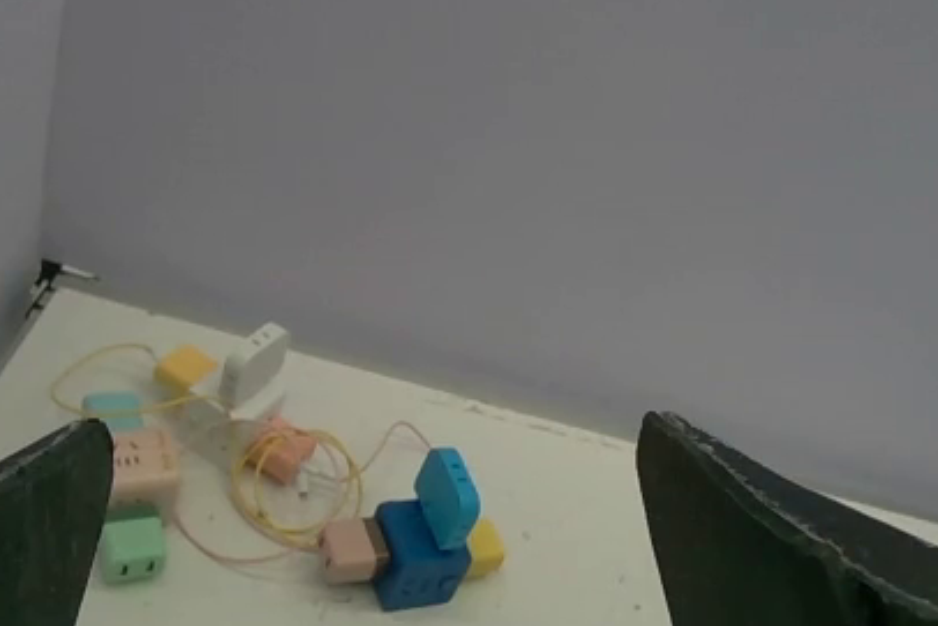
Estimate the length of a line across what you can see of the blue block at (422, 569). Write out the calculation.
Physical size ≈ 7.5 cm
Opposite edges: (422, 507), (422, 606)
Apparent size = 606 - 507 = 99 px
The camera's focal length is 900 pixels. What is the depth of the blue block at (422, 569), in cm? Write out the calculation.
Distance from the camera = focal length · physical size / apparent size = 900 · 7.5 / 99 = 68.2 cm
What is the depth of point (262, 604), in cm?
65.2
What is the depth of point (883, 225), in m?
0.810
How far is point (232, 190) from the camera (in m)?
0.832
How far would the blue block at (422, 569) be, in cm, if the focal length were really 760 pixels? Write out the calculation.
Distance from the camera = focal length · physical size / apparent size = 760 · 7.5 / 99 = 57.6 cm
